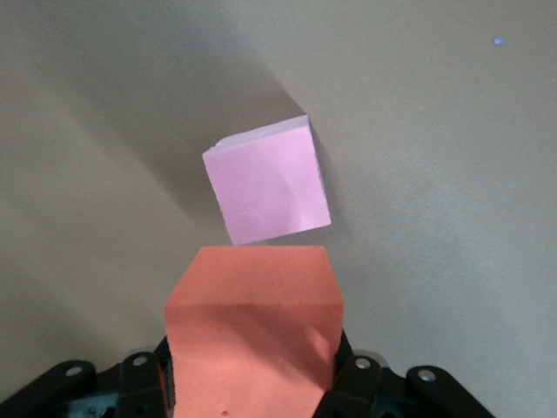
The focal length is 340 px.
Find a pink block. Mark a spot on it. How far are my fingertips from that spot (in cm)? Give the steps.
Where the fingertips would meet: pixel (260, 340), depth ≈ 16.4 cm
Pink block: pixel (268, 178), depth ≈ 19.0 cm
Ahead = object depth − fingertip depth = 19.0 − 16.4 = 2.6 cm
Right of the fingertips ≈ 0.3 cm
Down from the fingertips ≈ -8.1 cm
Distance = √(ahead² + right² + down²) = √(2.6² + 0.3² + (-8.1)²) = 8.5 cm
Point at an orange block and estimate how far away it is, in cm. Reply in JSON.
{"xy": [252, 335], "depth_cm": 11.5}
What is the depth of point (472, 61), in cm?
21.2
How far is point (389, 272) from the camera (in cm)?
27.2
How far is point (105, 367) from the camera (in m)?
0.337
